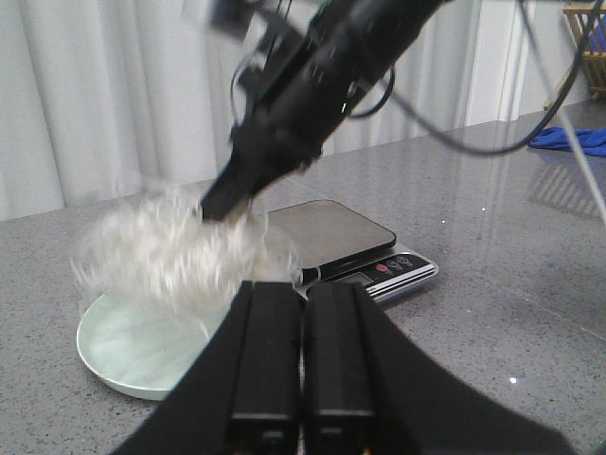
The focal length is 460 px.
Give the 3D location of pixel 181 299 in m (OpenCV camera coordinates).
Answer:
(-0.083, 0.062, 0.315)

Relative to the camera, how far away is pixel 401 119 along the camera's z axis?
1.04 m

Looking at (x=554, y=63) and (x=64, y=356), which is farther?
(x=554, y=63)

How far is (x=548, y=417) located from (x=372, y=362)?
31.1 centimetres

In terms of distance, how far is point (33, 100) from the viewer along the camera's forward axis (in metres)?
0.62

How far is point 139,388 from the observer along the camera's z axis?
0.33 metres

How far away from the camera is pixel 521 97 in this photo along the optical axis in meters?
1.19

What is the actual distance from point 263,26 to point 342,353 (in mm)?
320

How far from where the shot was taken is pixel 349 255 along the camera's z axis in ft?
1.54

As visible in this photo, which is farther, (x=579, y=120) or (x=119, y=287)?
(x=579, y=120)

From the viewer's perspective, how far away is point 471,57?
109.9 centimetres

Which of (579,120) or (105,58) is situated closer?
(105,58)

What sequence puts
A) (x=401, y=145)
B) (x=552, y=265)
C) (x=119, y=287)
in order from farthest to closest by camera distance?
(x=401, y=145) → (x=552, y=265) → (x=119, y=287)

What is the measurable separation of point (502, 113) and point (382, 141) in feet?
1.25

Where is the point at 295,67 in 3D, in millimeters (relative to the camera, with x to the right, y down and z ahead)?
(-6, -97, 325)

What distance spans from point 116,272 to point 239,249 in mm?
85

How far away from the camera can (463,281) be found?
1.597 ft

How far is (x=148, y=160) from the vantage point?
0.76 m

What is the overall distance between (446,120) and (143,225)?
936mm

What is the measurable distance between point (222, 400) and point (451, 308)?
16.00 inches

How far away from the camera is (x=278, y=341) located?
0.09 meters

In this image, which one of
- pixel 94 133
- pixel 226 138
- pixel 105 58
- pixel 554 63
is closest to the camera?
pixel 105 58

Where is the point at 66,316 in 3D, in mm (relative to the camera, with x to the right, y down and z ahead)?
(-222, 102, 438)
